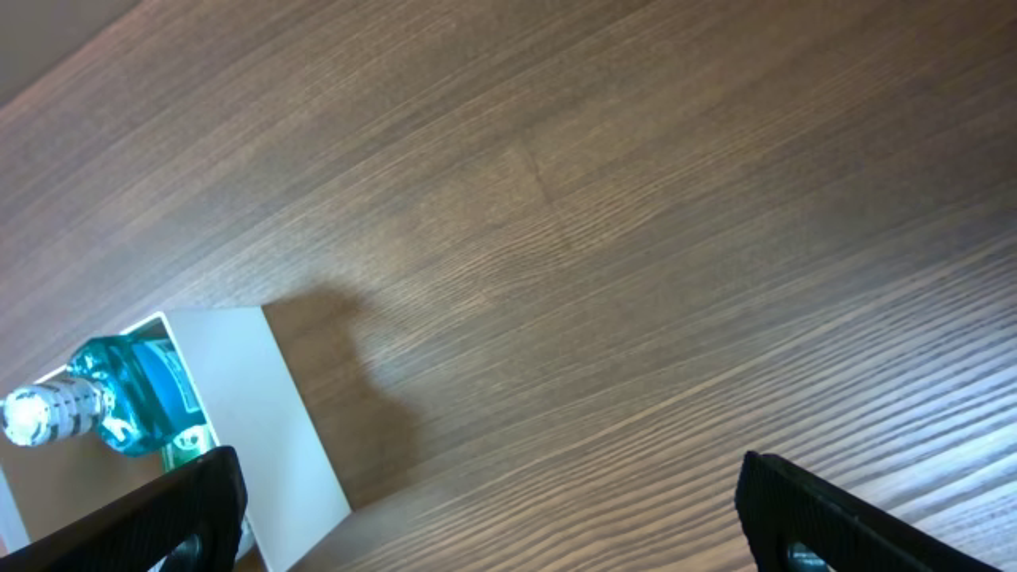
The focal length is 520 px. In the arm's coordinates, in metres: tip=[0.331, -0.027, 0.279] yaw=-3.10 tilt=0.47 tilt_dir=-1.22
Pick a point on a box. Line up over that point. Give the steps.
Box: pixel (272, 415)
Where the gripper would land: (566, 339)
Error right in the picture ≈ -0.212 m
Error up in the picture ≈ -0.056 m
Picture right, in the arm's axes = (cos(yaw), sin(yaw)) = (cos(-3.10), sin(-3.10)) = (-0.999, -0.042)
Picture up, in the arm's axes = (-sin(yaw), cos(yaw)) = (0.042, -0.999)
Move = error right · picture right + error up · picture up = -0.212 · (-0.999, -0.042) + (-0.056) · (0.042, -0.999) = (0.209, 0.065) m
Goal = tip + move = (0.331, -0.027) + (0.209, 0.065) = (0.540, 0.038) m
Length of the move = √(0.209² + 0.065²) = 0.219 m
Lined up before moving (within 0.02 m)? 0.219 ≥ 0.02, so no
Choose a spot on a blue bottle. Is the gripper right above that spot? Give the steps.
Blue bottle: pixel (129, 390)
Where the gripper would land: (566, 339)
Error right in the picture ≈ -0.250 m
Error up in the picture ≈ -0.025 m
Picture right, in the arm's axes = (cos(yaw), sin(yaw)) = (cos(-3.10), sin(-3.10)) = (-0.999, -0.042)
Picture up, in the arm's axes = (-sin(yaw), cos(yaw)) = (0.042, -0.999)
Move = error right · picture right + error up · picture up = -0.250 · (-0.999, -0.042) + (-0.025) · (0.042, -0.999) = (0.249, 0.035) m
Goal = tip + move = (0.331, -0.027) + (0.249, 0.035) = (0.580, 0.008) m
Length of the move = √(0.249² + 0.035²) = 0.251 m
Lined up (within 0.02 m)? 0.251 ≥ 0.02, so no
